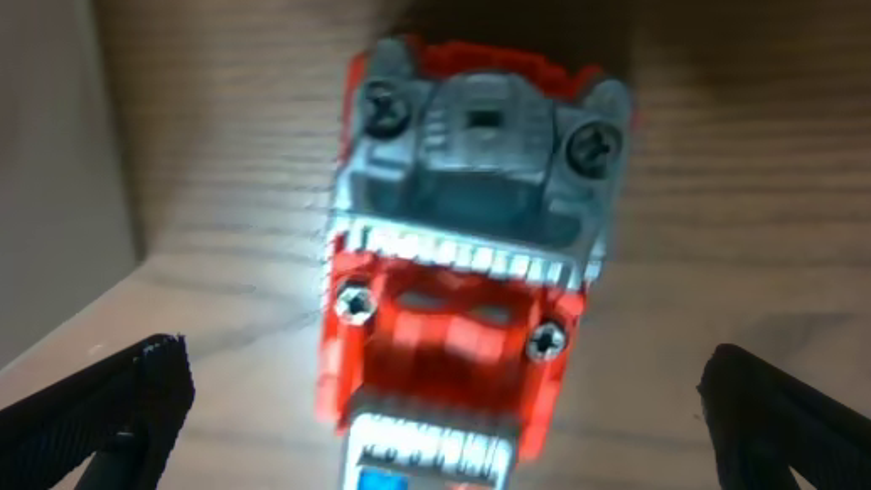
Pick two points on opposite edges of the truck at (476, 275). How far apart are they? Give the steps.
Actual span ~ 5.5 cm
Edges: (323, 254), (587, 291)
Apparent span = sqrt((587 - 323)**2 + (291 - 254)**2) = 267 px
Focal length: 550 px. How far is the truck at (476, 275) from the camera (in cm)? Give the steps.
Depth = focal length * actual span / apparent span = 550 * 5.5 / 267 = 11.3 cm
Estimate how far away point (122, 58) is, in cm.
16.4
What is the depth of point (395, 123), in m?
0.10
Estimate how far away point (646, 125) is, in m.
0.15
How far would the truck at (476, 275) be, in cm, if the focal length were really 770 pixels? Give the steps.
Depth = focal length * actual span / apparent span = 770 * 5.5 / 267 = 15.9 cm
